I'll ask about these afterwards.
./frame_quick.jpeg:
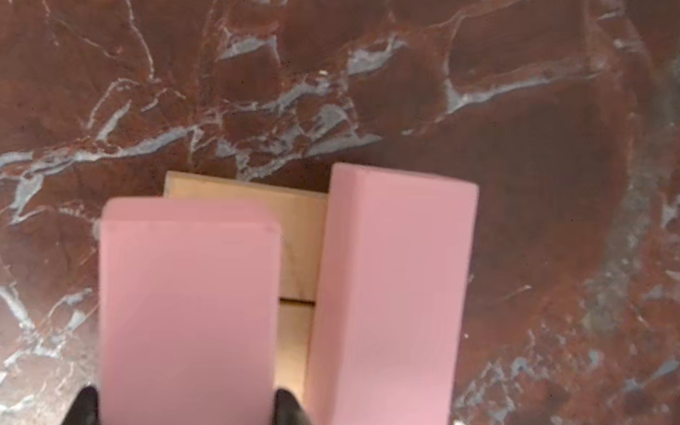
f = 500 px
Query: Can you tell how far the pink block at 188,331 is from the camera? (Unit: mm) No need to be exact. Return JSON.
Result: {"estimate_mm": 83}
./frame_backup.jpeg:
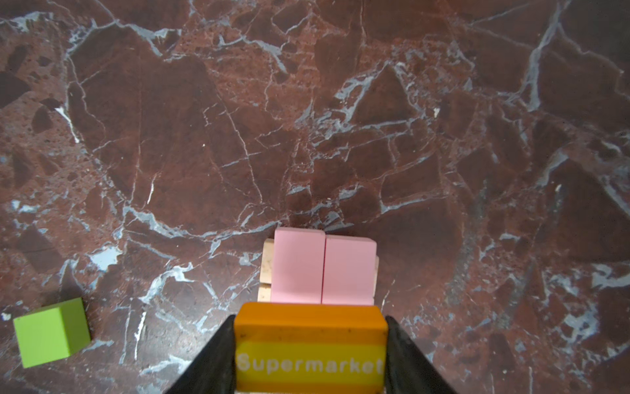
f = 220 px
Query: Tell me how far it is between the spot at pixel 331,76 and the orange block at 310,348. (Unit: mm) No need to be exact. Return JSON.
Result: {"estimate_mm": 154}
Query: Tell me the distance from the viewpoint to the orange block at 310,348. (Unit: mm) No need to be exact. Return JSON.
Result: {"estimate_mm": 83}
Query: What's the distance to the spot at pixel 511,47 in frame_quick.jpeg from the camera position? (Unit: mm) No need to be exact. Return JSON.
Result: {"estimate_mm": 163}
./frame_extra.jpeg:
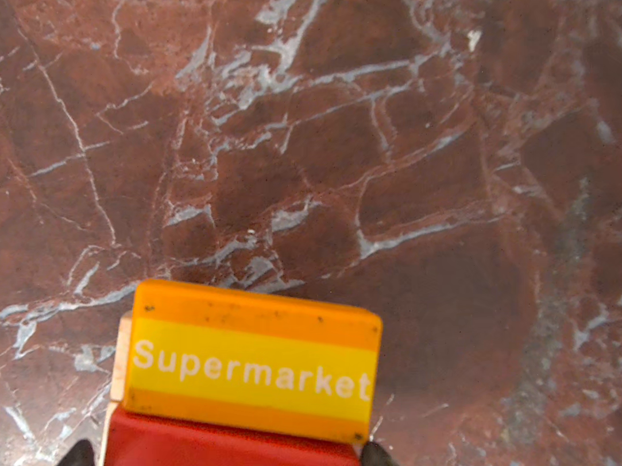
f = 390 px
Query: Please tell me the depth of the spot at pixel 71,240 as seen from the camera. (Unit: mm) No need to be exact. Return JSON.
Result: {"estimate_mm": 120}
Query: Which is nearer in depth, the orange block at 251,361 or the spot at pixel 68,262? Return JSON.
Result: {"estimate": "orange block at 251,361"}
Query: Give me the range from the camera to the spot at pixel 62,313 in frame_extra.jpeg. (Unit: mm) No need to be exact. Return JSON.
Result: {"estimate_mm": 119}
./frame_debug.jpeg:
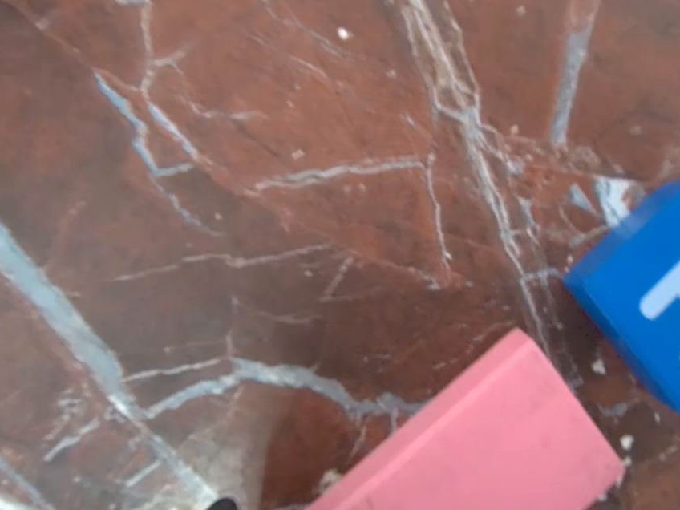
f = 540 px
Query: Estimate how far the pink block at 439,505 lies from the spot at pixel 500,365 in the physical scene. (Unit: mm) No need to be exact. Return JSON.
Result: {"estimate_mm": 25}
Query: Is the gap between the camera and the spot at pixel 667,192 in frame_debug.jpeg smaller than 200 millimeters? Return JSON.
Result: {"estimate": true}
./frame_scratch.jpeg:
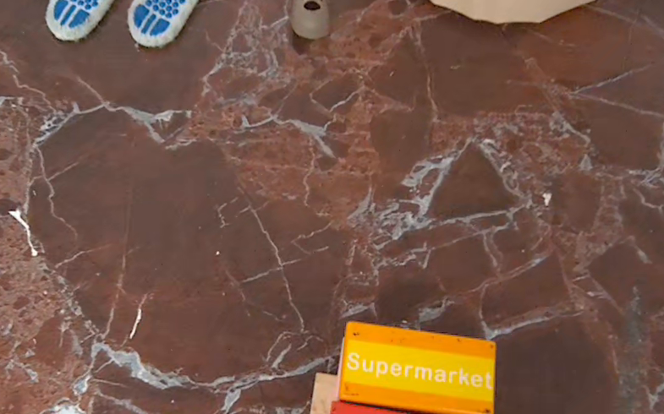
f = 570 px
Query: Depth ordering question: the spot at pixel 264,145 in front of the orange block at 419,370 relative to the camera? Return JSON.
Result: {"estimate": false}
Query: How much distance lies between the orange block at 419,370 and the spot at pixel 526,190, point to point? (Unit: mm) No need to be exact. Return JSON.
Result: {"estimate_mm": 125}
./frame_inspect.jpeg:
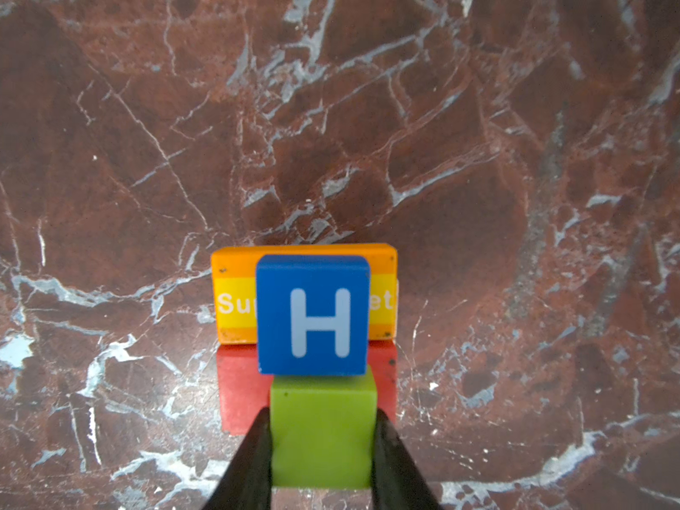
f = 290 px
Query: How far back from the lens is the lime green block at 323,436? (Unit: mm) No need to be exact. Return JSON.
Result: {"estimate_mm": 81}
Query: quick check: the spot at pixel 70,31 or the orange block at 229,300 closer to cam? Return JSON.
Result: {"estimate": "orange block at 229,300"}
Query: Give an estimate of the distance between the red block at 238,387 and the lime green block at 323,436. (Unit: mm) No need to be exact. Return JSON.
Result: {"estimate_mm": 32}
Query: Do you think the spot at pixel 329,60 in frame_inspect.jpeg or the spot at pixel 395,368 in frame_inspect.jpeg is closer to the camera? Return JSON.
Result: {"estimate": "spot at pixel 395,368 in frame_inspect.jpeg"}
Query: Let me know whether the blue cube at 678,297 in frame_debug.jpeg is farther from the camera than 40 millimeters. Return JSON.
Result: {"estimate": true}
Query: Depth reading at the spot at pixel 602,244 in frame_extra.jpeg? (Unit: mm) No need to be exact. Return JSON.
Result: {"estimate_mm": 157}
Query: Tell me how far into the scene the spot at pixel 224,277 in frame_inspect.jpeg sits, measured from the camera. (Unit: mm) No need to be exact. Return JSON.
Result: {"estimate_mm": 87}
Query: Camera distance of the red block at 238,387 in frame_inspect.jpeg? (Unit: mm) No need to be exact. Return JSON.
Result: {"estimate_mm": 93}
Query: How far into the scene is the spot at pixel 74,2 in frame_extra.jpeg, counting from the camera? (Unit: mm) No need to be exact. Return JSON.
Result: {"estimate_mm": 120}
